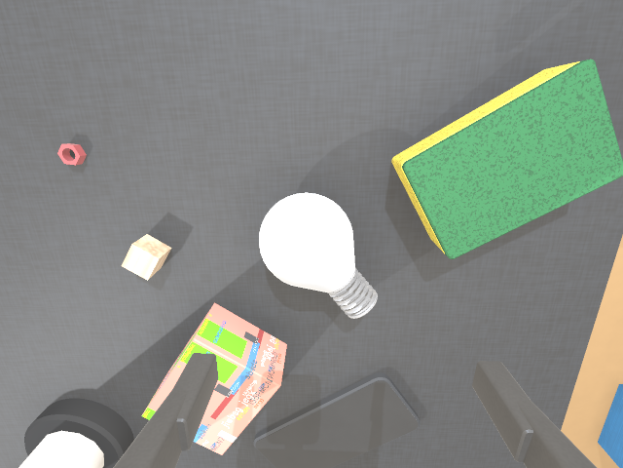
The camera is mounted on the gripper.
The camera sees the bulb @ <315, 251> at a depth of 17 centimetres.
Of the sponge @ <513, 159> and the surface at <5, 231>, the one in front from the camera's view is the sponge @ <513, 159>.
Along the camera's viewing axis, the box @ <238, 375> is 22 centimetres out.
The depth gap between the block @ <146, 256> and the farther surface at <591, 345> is 98 centimetres.
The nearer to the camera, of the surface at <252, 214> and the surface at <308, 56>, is the surface at <308, 56>.
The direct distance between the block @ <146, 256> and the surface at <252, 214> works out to 8 centimetres.
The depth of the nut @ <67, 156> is 22 centimetres.
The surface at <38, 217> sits 23 centimetres from the camera.
